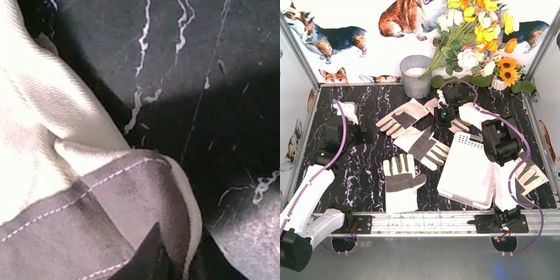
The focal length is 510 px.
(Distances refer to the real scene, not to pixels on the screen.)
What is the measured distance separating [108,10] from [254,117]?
5.7cm

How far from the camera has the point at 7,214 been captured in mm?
203

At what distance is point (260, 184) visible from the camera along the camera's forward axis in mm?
152

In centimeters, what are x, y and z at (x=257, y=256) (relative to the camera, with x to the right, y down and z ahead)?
(3.8, 3.8, 16.2)

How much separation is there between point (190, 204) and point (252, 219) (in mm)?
27

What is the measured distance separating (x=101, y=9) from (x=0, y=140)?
63 millimetres

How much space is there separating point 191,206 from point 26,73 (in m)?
0.08

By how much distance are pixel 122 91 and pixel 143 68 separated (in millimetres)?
13

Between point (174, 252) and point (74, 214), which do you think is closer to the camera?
point (174, 252)

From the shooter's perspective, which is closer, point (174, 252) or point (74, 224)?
point (174, 252)

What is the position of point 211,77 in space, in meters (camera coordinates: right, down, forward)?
(0.021, -0.018, 0.148)

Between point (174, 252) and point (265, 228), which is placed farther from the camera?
point (265, 228)

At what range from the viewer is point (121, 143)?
0.563 ft

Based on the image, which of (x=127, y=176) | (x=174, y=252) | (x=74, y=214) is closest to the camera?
(x=174, y=252)

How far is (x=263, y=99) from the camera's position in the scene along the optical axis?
14.1 centimetres

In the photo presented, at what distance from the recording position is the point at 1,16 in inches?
7.06

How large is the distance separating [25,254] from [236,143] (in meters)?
0.10

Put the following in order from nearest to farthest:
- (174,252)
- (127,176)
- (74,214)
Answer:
(174,252)
(127,176)
(74,214)

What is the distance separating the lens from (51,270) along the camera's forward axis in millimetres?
203

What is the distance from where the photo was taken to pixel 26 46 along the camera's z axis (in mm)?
177

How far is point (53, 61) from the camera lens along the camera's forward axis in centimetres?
17.5

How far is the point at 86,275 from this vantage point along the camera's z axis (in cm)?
19.3

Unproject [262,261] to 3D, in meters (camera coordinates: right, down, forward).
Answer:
(0.040, 0.039, 0.161)
